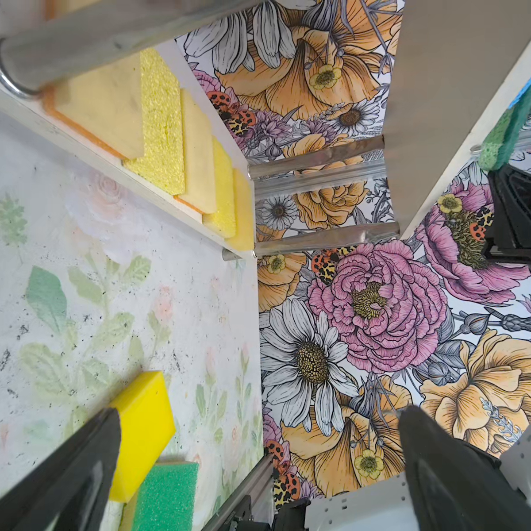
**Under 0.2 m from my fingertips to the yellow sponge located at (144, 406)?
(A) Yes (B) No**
B

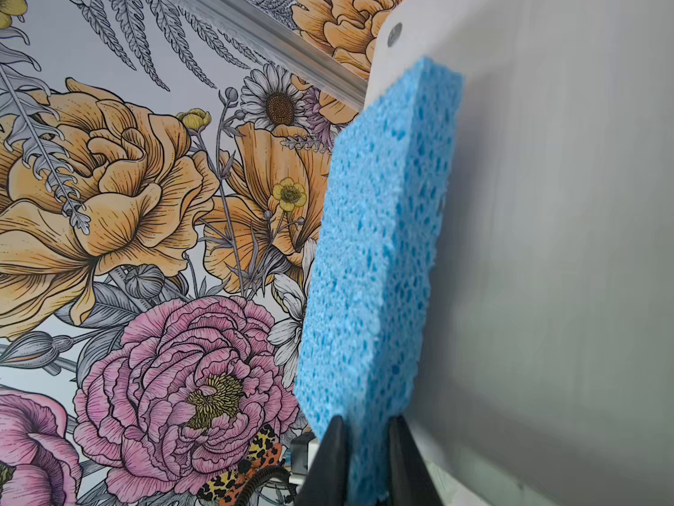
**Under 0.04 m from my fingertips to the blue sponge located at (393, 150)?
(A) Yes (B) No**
B

